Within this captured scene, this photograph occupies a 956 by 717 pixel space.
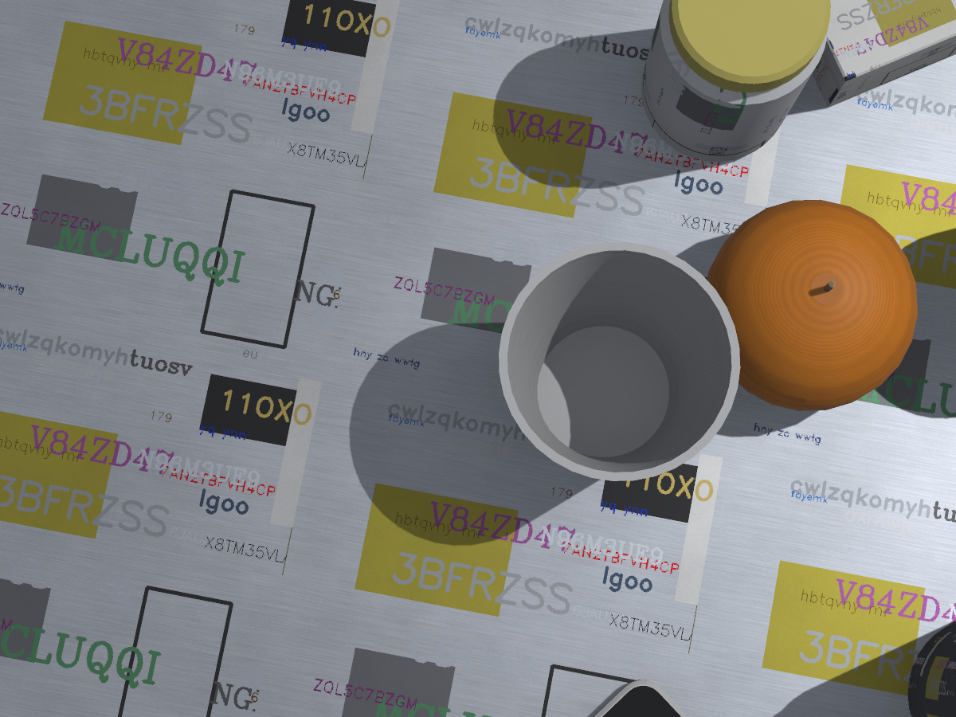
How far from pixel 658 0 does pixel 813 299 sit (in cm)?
16.2

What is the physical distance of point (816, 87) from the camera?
2.438 ft

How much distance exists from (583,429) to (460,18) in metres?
0.176

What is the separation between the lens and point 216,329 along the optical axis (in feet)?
2.402

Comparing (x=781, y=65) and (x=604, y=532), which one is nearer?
(x=781, y=65)

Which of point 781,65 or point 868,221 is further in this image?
point 868,221

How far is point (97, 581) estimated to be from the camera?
719mm

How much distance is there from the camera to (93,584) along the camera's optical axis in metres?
0.719

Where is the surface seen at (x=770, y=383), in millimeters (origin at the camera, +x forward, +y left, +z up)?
(674, -108, -9)

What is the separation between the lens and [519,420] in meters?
0.628

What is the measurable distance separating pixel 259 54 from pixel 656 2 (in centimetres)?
16.4

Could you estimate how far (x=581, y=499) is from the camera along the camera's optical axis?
0.722 meters

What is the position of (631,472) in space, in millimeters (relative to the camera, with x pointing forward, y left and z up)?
(625, -53, -39)

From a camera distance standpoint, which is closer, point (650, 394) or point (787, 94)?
point (787, 94)

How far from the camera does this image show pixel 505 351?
631 mm

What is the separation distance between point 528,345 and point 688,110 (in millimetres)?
106

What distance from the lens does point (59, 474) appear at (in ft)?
2.378

